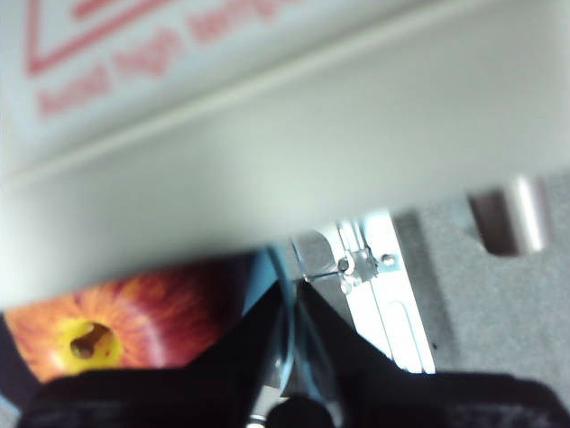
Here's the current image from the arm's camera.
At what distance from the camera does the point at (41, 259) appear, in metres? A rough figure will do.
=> 0.07 metres.
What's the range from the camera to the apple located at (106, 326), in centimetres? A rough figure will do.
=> Roughly 12 centimetres.
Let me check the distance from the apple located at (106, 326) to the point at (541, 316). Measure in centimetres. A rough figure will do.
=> approx 21 centimetres
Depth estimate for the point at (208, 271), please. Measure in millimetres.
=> Close to 124 millimetres.
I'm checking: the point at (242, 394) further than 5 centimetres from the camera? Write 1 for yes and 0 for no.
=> 1
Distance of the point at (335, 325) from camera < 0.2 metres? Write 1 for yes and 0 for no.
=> 1
